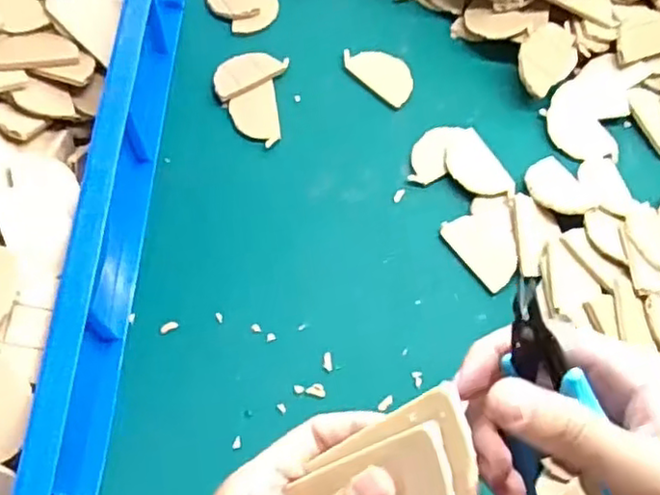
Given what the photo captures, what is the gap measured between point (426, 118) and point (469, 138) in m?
0.04

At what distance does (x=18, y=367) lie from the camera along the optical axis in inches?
15.90

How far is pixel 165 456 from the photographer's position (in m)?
0.49

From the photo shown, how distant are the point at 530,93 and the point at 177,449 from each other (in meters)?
0.43

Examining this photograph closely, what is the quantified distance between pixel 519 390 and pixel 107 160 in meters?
0.34

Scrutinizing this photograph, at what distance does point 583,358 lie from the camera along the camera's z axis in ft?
0.81

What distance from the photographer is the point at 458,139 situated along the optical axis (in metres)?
0.60

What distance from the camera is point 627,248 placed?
528 mm

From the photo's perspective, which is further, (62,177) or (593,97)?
(593,97)

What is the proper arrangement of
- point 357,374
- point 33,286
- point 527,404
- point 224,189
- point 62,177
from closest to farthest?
point 527,404 → point 33,286 → point 62,177 → point 357,374 → point 224,189

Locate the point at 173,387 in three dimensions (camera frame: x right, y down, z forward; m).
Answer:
(-0.121, 0.109, 0.514)

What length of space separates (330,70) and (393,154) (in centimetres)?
11.1

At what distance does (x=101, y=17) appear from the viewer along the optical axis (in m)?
0.54

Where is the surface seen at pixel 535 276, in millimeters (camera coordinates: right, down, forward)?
(169, 24, 544)

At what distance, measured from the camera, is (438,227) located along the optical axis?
0.57m

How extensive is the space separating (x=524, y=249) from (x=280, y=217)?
209 millimetres

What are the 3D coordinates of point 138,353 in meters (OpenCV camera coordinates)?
(-0.150, 0.083, 0.518)

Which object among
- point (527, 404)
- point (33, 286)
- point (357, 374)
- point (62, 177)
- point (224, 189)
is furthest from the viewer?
point (224, 189)

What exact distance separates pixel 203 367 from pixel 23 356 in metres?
0.15

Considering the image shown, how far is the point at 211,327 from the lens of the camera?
53.5cm

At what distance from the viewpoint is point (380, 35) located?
2.141 ft

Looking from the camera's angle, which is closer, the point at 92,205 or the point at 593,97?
the point at 92,205

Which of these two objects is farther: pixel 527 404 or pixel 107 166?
pixel 107 166
